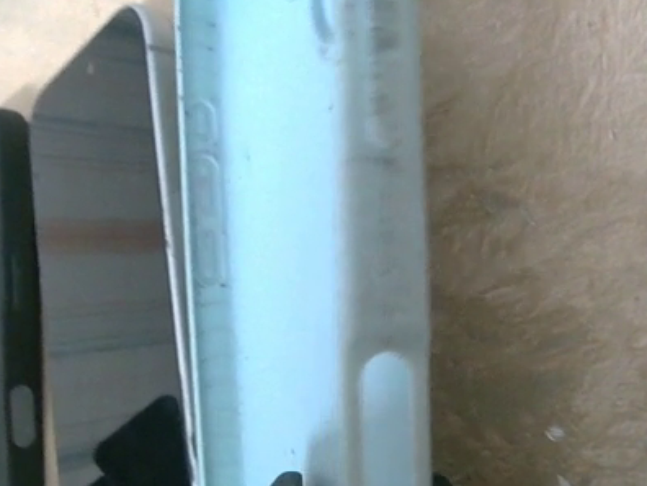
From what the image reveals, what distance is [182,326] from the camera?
0.129 meters

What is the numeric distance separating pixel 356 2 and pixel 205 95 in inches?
2.60

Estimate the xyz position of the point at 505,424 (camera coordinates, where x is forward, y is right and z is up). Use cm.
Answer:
(8.8, 2.6, -2.6)

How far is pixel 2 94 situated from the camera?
242 millimetres

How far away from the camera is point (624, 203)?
79mm

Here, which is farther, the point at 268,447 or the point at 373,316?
the point at 268,447

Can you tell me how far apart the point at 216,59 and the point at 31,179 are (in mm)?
108

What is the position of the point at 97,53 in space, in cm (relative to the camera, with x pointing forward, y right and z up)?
(16.6, -5.6, 4.7)

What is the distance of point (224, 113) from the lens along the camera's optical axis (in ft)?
0.416

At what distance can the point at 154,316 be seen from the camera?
0.478 feet

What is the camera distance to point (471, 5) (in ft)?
0.321

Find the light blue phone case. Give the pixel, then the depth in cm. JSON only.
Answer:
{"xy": [314, 228], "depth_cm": 9.7}

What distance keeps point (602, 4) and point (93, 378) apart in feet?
0.473

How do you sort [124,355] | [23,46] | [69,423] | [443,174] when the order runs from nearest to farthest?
1. [443,174]
2. [124,355]
3. [69,423]
4. [23,46]

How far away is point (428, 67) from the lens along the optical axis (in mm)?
103

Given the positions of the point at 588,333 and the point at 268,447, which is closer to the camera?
the point at 588,333

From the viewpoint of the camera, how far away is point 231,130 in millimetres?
125
